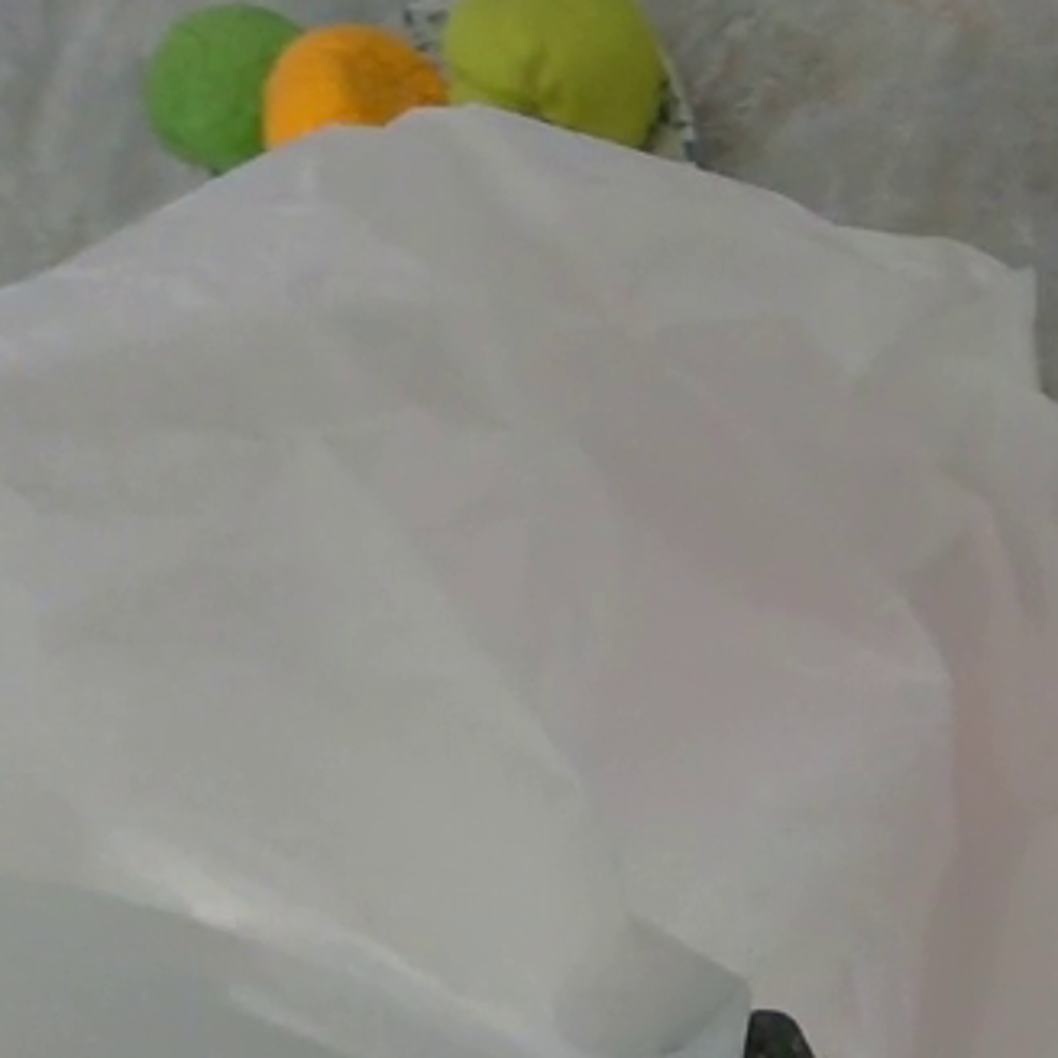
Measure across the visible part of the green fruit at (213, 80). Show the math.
Actual size ≈ 5.6 cm
Edge pixels: (189, 160), (237, 6)
Size in the image = sqrt((237 - 189)^2 + (160 - 6)^2) = 161 px
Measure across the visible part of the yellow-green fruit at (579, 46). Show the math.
Actual size ≈ 6.3 cm
Edge pixels: (452, 15), (666, 68)
Size in the image = sqrt((666 - 452)^2 + (68 - 15)^2) = 220 px
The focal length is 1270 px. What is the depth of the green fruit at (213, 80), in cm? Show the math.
Distance = focal length * actual size / size in the image = 1270 * 5.6 / 161 = 44.2 cm
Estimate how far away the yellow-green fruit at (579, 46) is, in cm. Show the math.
Distance = focal length * actual size / size in the image = 1270 * 6.3 / 220 = 36.4 cm
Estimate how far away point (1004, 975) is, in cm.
25.2
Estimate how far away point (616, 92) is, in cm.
36.4
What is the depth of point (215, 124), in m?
0.43
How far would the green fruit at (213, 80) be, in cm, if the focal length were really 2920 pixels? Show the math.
Distance = focal length * actual size / size in the image = 2920 * 5.6 / 161 = 101.6 cm
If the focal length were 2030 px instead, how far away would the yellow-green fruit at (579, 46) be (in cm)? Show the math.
Distance = focal length * actual size / size in the image = 2030 * 6.3 / 220 = 58.1 cm
